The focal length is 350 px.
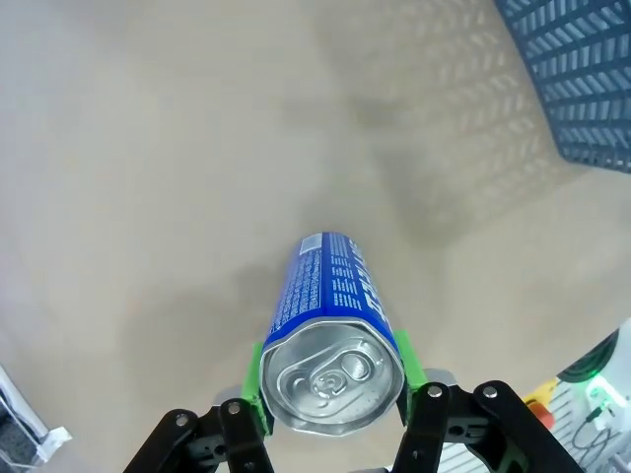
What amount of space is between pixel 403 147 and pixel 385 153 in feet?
0.044

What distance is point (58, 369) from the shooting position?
0.259 metres

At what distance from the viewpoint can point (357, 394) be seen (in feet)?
0.378

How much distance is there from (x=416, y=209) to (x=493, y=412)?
0.173 meters

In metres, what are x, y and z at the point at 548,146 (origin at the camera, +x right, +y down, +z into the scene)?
(0.179, -0.086, 0.235)

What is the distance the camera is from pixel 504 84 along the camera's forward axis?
0.222 meters

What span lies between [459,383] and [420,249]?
0.126 meters

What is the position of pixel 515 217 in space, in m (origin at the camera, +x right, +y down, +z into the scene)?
(0.148, -0.029, 0.248)

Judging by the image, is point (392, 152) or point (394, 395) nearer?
point (394, 395)

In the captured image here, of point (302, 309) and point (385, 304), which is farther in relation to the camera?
point (385, 304)

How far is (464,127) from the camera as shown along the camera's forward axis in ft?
0.754

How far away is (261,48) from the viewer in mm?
210

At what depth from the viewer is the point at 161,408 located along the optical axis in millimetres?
272

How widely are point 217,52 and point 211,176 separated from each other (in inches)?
3.43

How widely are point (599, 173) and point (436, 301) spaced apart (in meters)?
0.192

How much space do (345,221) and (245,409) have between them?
164 millimetres

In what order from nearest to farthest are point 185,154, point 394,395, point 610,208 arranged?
point 394,395 < point 185,154 < point 610,208

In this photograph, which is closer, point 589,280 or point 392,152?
point 392,152

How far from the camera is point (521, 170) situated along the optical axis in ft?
0.784

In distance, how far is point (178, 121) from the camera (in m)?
0.219

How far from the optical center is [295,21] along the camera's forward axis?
0.206 m

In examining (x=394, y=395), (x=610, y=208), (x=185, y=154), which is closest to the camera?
(x=394, y=395)

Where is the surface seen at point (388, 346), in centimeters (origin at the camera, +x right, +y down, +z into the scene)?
(2.1, 2.9, 11.0)
